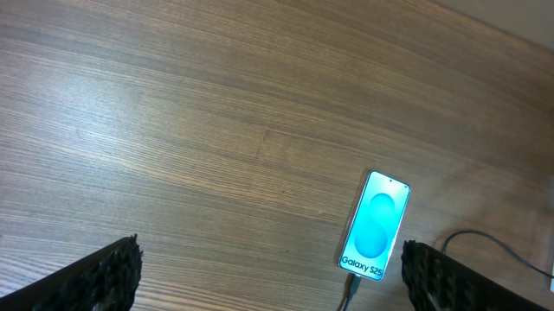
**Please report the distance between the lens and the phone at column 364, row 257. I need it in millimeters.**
approx. 394 millimeters

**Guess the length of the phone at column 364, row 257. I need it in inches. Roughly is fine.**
approx. 6 inches

